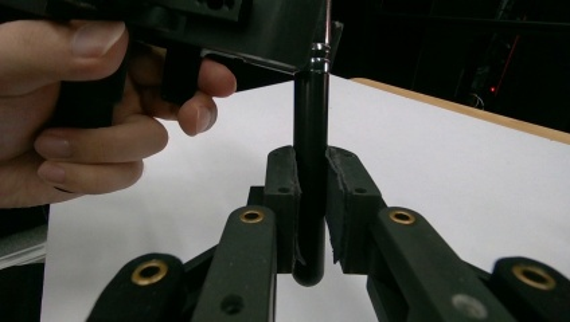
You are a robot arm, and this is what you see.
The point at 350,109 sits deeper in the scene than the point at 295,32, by 35.8 centimetres.
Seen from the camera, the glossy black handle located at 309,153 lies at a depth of 8.8 centimetres.
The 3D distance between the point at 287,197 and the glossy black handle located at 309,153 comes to 2.2 centimetres.
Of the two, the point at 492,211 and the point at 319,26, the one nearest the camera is the point at 319,26.
